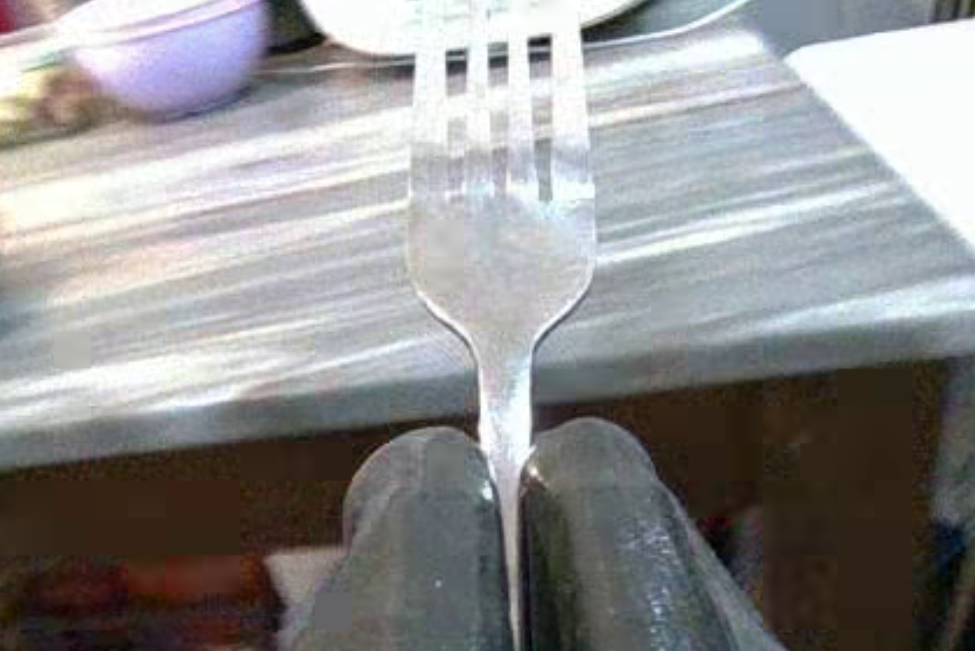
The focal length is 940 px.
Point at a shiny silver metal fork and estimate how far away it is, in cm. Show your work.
Location: (497, 243)
Endpoints: (414, 281), (588, 281)
Size in pixels = 588 - 414 = 174 px
Real size ≈ 2.3 cm
Depth = focal length * real size / size in pixels = 940 * 2.3 / 174 = 12.4 cm
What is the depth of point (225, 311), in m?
0.346
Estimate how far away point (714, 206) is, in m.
0.335
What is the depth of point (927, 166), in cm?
32.9
